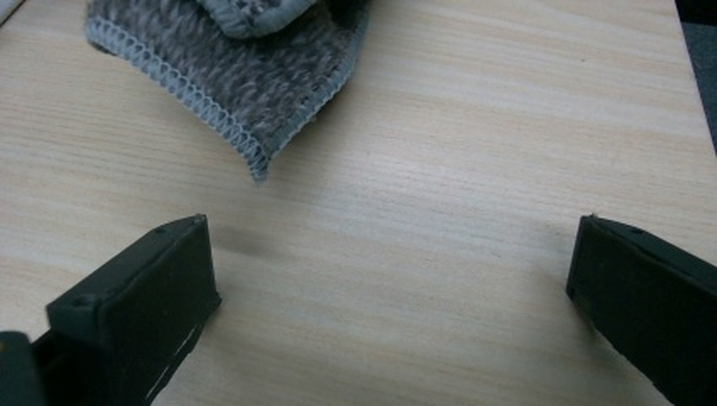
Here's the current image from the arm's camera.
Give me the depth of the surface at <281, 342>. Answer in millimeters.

93

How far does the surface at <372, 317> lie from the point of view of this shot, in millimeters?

95

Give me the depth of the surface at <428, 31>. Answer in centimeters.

14.2

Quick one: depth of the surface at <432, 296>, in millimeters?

98

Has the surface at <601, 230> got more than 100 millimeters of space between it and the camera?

No.

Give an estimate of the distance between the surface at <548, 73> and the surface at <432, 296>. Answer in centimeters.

9.4

